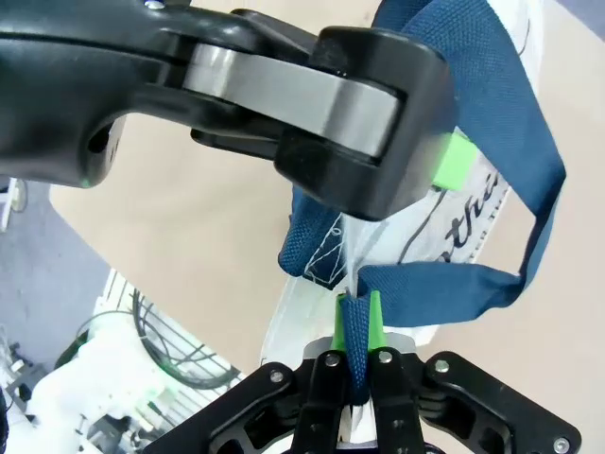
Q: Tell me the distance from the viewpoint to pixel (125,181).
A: 40.6cm
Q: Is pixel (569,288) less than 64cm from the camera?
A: yes
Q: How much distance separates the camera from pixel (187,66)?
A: 6.5cm
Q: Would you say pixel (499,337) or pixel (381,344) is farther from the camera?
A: pixel (499,337)
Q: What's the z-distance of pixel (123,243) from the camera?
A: 41.4cm
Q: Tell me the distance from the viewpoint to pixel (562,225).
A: 29.6cm
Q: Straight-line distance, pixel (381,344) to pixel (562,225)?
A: 32.2cm
